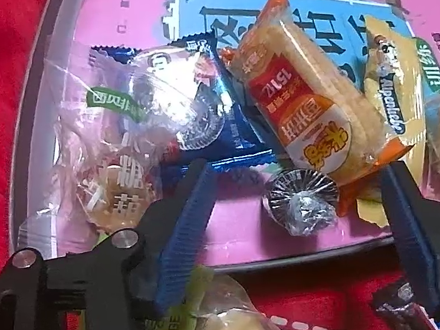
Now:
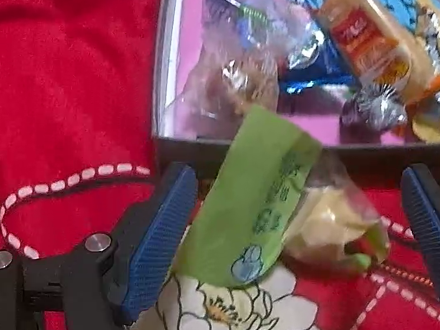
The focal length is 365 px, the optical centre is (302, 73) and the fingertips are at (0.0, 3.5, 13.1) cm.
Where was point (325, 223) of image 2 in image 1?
out of view
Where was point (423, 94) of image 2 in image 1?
[368, 170]
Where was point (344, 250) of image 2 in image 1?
out of view
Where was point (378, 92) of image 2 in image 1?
[301, 182]
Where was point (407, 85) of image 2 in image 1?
[346, 161]
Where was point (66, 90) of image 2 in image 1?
out of view
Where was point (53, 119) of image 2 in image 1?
out of view
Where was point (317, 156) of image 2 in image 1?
[210, 282]
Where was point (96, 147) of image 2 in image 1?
out of view
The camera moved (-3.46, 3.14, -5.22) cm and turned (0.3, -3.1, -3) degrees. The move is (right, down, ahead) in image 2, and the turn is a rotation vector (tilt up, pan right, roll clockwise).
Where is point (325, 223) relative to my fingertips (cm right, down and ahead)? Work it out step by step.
Same point in image 1: out of view, so can't triangulate
Estimated depth ≈ 14.0 cm
Right of the camera ≈ 0.9 cm
Down from the camera ≈ 6.1 cm
From the fingertips = (right, down, depth) - fingertips = (0.9, 6.1, 14.0) - (0.0, 3.5, 13.1) = (0.9, 2.6, 0.9) cm
Between the fingers? no
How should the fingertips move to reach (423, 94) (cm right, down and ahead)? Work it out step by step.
Same point in image 1: (368, 170)
Lens distortion: small
With the camera's turn undone = (368, 170) rotated by (-0.3, 3.1, 3) degrees = (383, 177)
Parallax in y = 177 - 94 = 83 px
Pixels from centre = 177 - 73 = 104 px
Depth = (focal length * move down - pixels from centre * move ahead) / parallax = (365 * 3.14 - 104 * (-5.22)) / 83 = (1146.1 - (-542.88)) / 83 = 1688.98 / 83 = 20.3 cm
Right of the camera ≈ 7.0 cm
Down from the camera ≈ 1.2 cm
From the fingertips = (right, down, depth) - fingertips = (7.0, 1.2, 20.3) - (0.0, 3.5, 13.1) = (7.0, -2.3, 7.2) cm
Between the fingers? no
